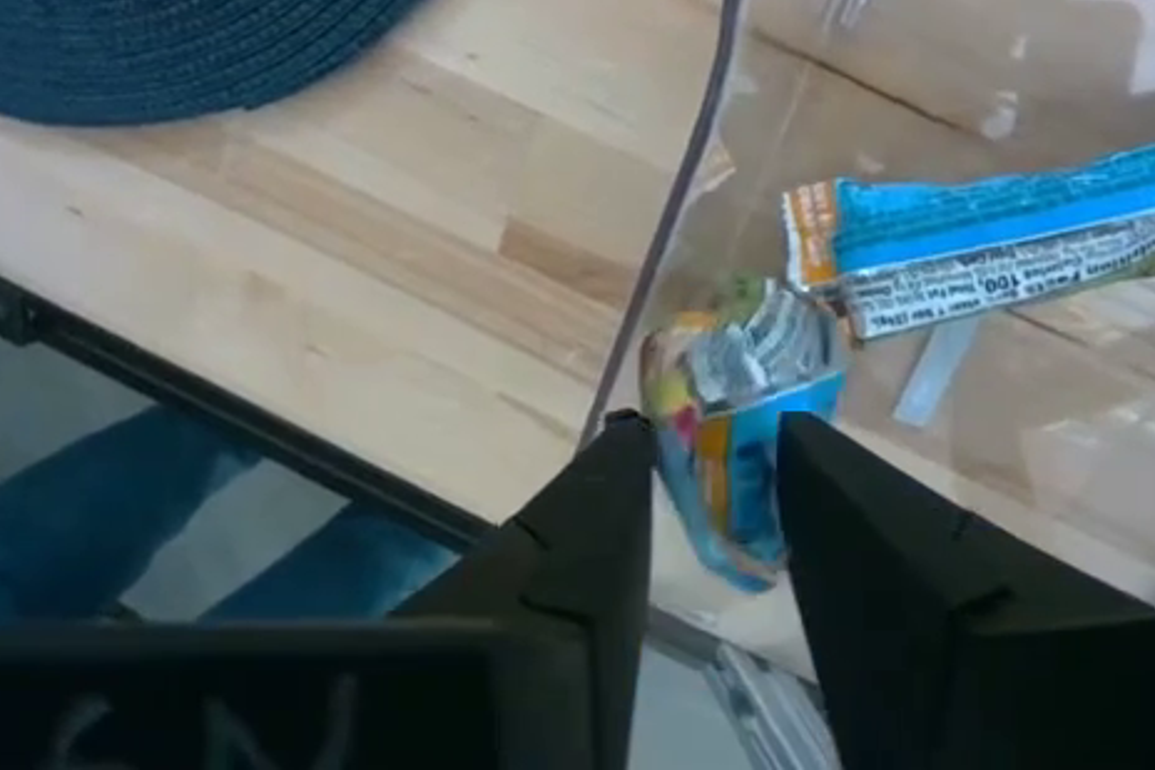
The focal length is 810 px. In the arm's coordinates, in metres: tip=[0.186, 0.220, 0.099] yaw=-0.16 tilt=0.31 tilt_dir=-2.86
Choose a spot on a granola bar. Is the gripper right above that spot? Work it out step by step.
Granola bar: pixel (718, 484)
Going straight down, the gripper lands at: (731, 453)
Gap right in the image ~ -0.001 m
Gap up in the image ~ -0.001 m
Image right, in the arm's axes = (cos(yaw), sin(yaw)) = (cos(-0.16), sin(-0.16)) = (0.987, -0.159)
Image up, in the arm's axes = (-sin(yaw), cos(yaw)) = (0.159, 0.987)
Move = gap right * image right + gap up * image up = -0.001 * (0.987, -0.159) + (-0.001) * (0.159, 0.987) = (-0.001, -0.001) m
Target = tip + move = (0.186, 0.220) + (-0.001, -0.001) = (0.185, 0.219) m
Distance to move = sqrt((-0.001)**2 + (-0.001)**2) = 0.001 m
Lined up (within 0.02 m)? 0.001 < 0.02, so yes
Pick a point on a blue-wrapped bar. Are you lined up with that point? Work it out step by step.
Blue-wrapped bar: pixel (1131, 223)
Going straight down, the gripper lands at: (731, 453)
Gap right in the image ~ 0.062 m
Gap up in the image ~ 0.010 m
Image right, in the arm's axes = (cos(yaw), sin(yaw)) = (cos(-0.16), sin(-0.16)) = (0.987, -0.159)
Image up, in the arm's axes = (-sin(yaw), cos(yaw)) = (0.159, 0.987)
Move = gap right * image right + gap up * image up = 0.062 * (0.987, -0.159) + 0.010 * (0.159, 0.987) = (0.063, 0.000) m
Target = tip + move = (0.186, 0.220) + (0.063, 0.000) = (0.249, 0.220) m
Distance to move = sqrt(0.063**2 + 0.000**2) = 0.063 m
Lined up (within 0.02 m)? 0.063 >= 0.02, so no
